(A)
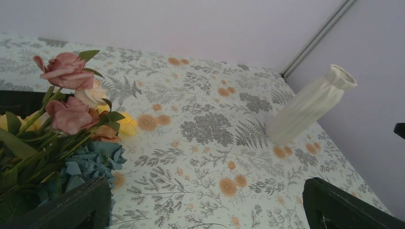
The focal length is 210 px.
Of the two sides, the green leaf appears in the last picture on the left.
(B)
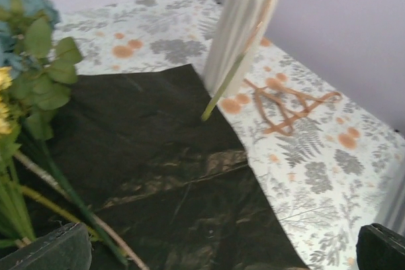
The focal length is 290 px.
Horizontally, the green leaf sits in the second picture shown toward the left.
